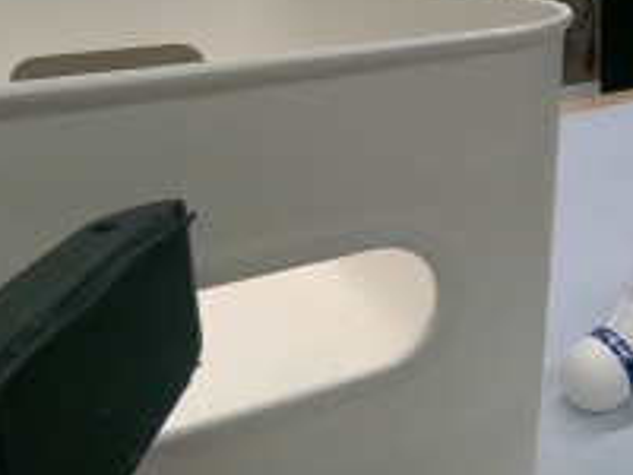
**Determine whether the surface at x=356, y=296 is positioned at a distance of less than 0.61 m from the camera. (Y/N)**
Y

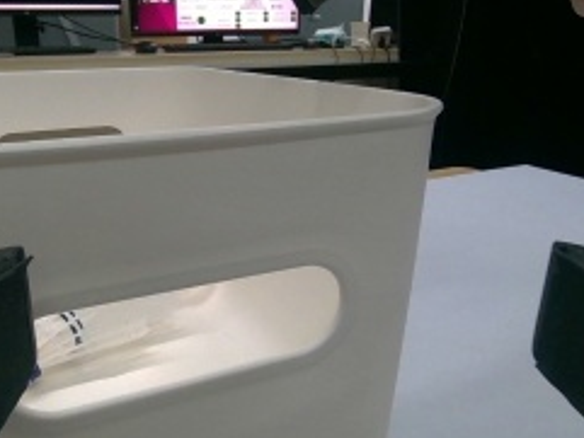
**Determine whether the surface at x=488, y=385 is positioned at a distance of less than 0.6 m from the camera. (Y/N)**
Y

